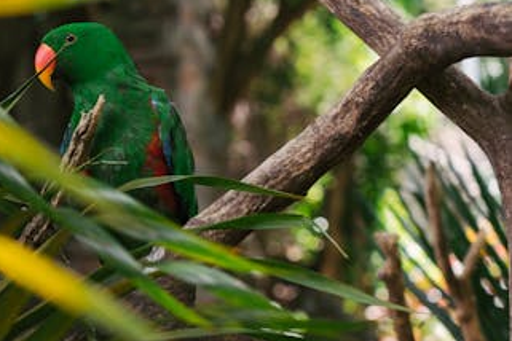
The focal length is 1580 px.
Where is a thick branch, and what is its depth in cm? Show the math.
Location: (67, 161)
Opposite edges: (29, 244), (104, 96)
Span in the image = sqrt((104 - 29)^2 + (244 - 96)^2) = 166 px
True span ≈ 18.7 cm
Depth = focal length * true span / span in the image = 1580 * 18.7 / 166 = 178.0 cm
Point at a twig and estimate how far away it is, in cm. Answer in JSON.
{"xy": [463, 298], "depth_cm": 219.9}
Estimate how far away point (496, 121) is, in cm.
183.1
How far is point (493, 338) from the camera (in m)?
2.235
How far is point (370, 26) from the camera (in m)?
1.882
